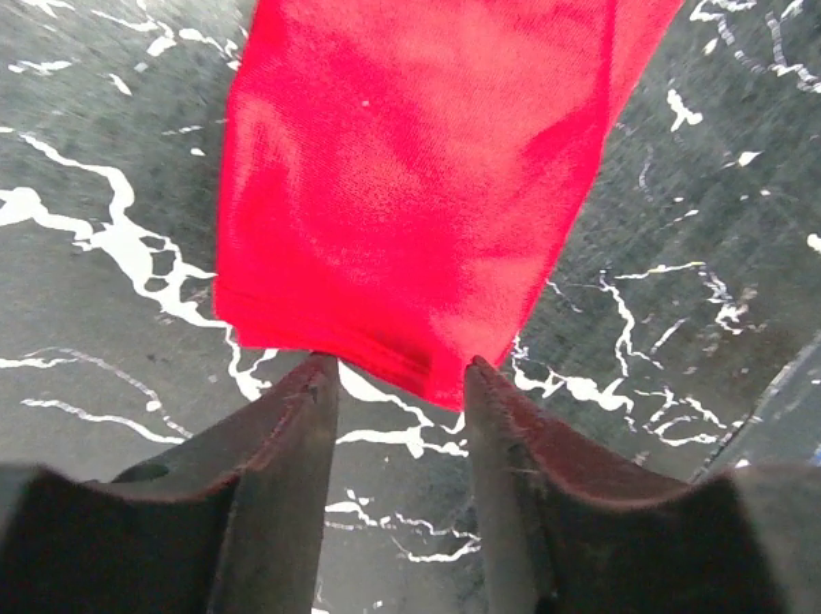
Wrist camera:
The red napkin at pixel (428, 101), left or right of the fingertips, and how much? 0.007 metres right
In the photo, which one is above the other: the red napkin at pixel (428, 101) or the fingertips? the red napkin at pixel (428, 101)
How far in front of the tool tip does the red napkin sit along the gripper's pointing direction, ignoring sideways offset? 0.040 metres
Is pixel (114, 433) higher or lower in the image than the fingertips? lower
